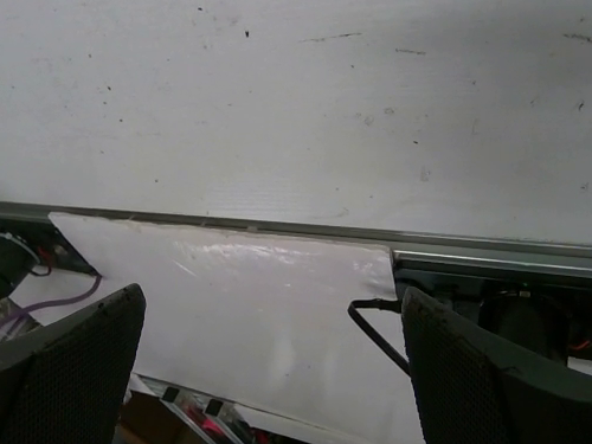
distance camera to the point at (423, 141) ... 29.3 cm
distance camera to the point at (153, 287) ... 59.0 cm
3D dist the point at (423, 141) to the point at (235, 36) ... 13.2 cm
